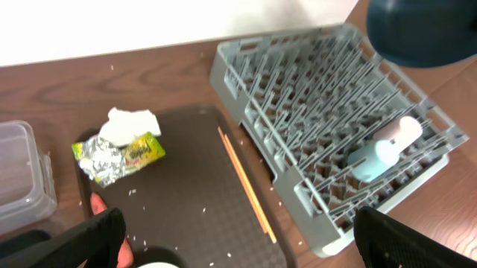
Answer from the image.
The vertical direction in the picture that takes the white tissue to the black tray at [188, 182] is down.
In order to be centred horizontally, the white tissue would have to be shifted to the right.
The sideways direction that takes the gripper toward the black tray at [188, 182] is left.
